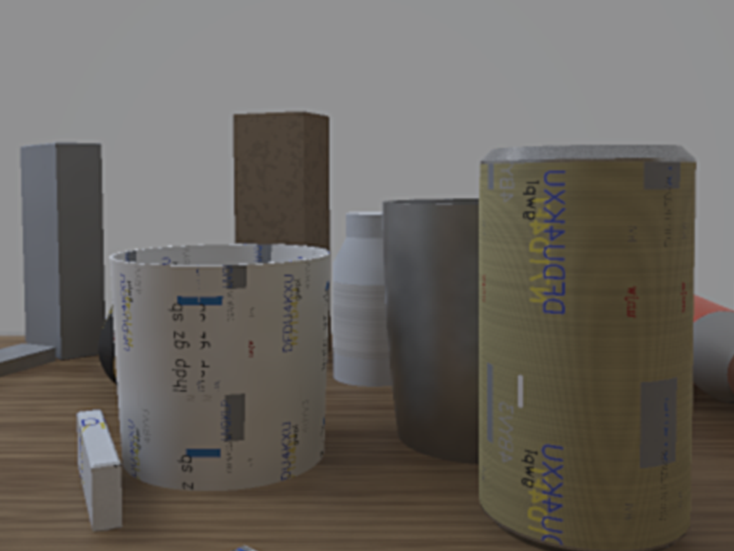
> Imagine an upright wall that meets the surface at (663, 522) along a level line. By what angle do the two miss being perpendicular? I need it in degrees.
90
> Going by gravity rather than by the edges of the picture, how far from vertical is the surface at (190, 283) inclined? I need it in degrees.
2
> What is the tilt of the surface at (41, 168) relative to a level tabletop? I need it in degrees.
90
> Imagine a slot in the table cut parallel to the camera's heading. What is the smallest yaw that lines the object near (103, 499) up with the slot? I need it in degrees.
24
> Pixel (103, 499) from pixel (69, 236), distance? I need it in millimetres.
266
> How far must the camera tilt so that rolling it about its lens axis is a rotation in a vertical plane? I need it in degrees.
7
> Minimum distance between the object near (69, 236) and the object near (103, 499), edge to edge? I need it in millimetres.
193
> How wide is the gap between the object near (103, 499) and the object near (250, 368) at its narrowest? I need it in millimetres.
6
